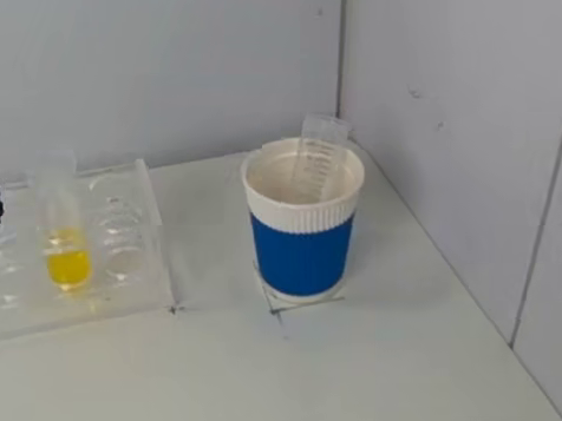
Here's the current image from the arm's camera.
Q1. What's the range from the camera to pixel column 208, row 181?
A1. About 63.3cm

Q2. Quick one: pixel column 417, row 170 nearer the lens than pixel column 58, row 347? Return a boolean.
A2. False

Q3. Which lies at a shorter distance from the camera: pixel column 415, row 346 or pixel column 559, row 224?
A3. Pixel column 559, row 224

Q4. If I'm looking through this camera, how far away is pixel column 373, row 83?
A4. About 61.9cm

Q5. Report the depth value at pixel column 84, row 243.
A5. About 47.4cm

